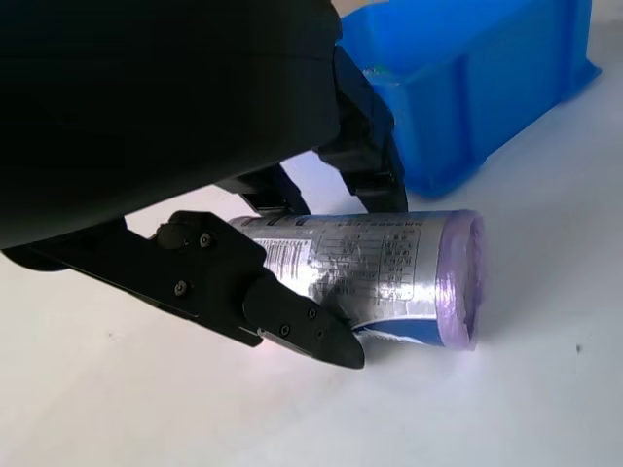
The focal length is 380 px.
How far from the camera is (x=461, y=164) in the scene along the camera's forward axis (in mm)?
235

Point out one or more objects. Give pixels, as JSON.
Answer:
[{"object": "silver can", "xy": [389, 277]}]

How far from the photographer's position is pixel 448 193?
9.13 inches
